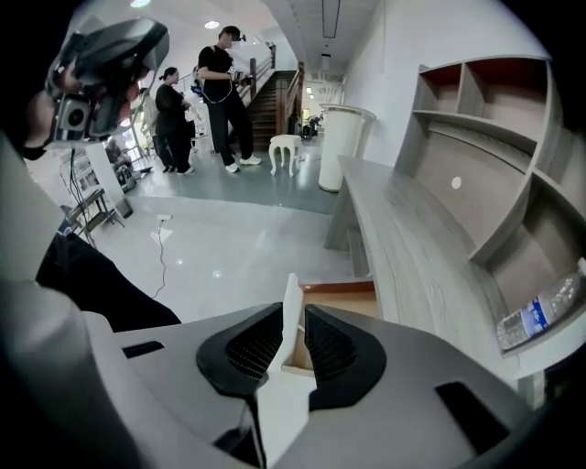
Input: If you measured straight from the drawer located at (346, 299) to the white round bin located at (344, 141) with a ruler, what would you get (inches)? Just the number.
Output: 45.8
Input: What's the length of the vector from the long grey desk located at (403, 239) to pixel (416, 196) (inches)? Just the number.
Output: 13.0
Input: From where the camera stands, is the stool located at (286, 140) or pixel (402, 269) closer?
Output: pixel (402, 269)
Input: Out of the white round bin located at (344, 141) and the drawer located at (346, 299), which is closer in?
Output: drawer
